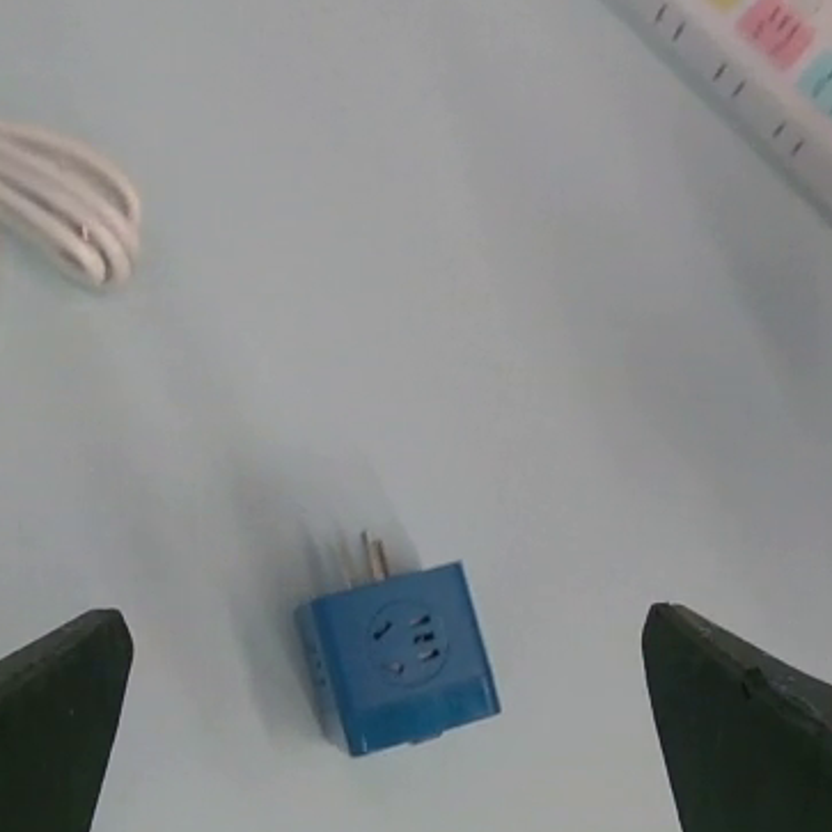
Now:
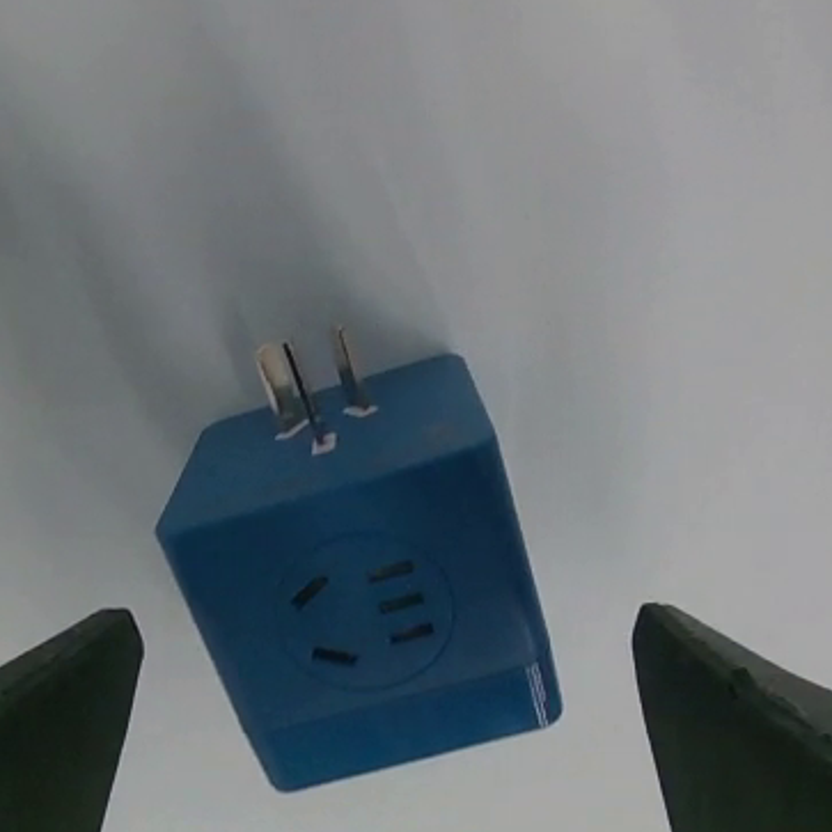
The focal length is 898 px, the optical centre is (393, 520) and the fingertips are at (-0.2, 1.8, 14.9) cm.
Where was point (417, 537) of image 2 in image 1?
[433, 602]
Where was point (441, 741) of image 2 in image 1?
[440, 721]
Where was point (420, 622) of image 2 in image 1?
[433, 649]
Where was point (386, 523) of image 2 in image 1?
[418, 596]
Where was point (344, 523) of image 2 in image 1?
[399, 595]
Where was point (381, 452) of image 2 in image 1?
[412, 573]
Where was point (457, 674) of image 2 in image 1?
[450, 679]
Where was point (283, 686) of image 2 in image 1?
[364, 683]
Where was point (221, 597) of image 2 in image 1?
[338, 631]
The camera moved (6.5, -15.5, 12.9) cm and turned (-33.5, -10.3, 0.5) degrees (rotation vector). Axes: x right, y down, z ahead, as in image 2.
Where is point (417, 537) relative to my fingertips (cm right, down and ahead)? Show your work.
In image 1: (433, 602)
Lens distortion: small
Without the rotation = (433, 602) rotated by (33.5, 10.3, -0.5) degrees = (618, 28)
Shift in y = 28 - 537 = -509 px
Pixels from centre = 28 - 520 = -492 px
Depth = (focal length * move down - pixels from centre * move ahead) / shift = (898 * (-15.5) - (-492) * 12.9) / (-509) = (-13919 - (-6346.8)) / (-509) = -7572.2 / (-509) = 14.9 cm
Right of the camera = (x - centre x) * depth / focal length = (417 - 393) * 14.9 / 898 = 0.4 cm
Down from the camera = (y - centre y) * depth / focal length = (537 - 520) * 14.9 / 898 = 0.3 cm
Offset = (right, down, depth) - fingertips = (0.4, 0.3, 14.9) - (-0.2, 1.8, 14.9) = (0.6, -1.5, 0.0) cm
Between the fingers? maybe
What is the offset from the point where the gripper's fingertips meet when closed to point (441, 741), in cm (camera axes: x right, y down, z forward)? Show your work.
In image 1: (440, 721)
Lens distortion: small
Without the rotation = (440, 721) rotated by (33.5, 10.3, -0.5) degrees = (616, 173)
Shift in y = 173 - 741 = -568 px
Pixels from centre = 173 - 520 = -347 px
Depth = (focal length * move down - pixels from centre * move ahead) / shift = (898 * (-15.5) - (-347) * 12.9) / (-568) = (-13919 - (-4476.3)) / (-568) = -9442.7 / (-568) = 16.6 cm
Right of the camera = (x - centre x) * depth / focal length = (441 - 393) * 16.6 / 898 = 0.9 cm
Down from the camera = (y - centre y) * depth / focal length = (741 - 520) * 16.6 / 898 = 4.1 cm
Offset = (right, down, depth) - fingertips = (0.9, 4.1, 16.6) - (-0.2, 1.8, 14.9) = (1.1, 2.3, 1.7) cm
Between the fingers? no
